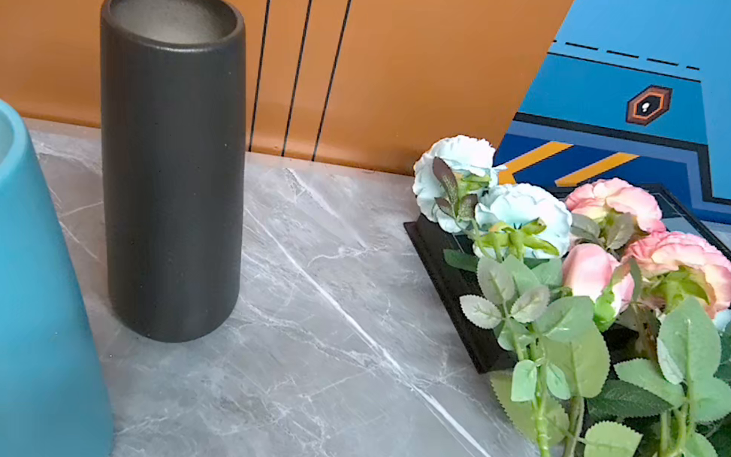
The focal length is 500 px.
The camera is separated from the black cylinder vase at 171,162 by twenty-five centimetres.
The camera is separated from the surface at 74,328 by twenty-one centimetres.
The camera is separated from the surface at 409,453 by thirty-five centimetres.
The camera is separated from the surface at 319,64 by fifty centimetres.
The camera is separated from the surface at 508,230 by forty-two centimetres.
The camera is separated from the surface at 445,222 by forty-three centimetres.
